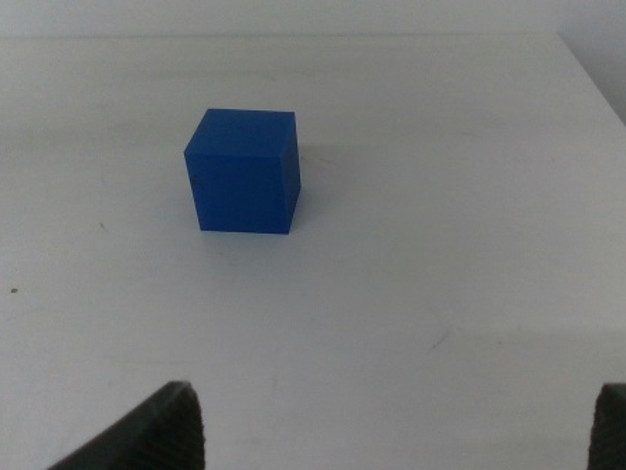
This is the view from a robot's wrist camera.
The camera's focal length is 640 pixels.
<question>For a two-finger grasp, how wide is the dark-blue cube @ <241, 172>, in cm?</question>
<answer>About 6.7 centimeters, judging by the image.</answer>
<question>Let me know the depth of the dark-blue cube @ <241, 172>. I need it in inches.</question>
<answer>13.4 inches or so.</answer>
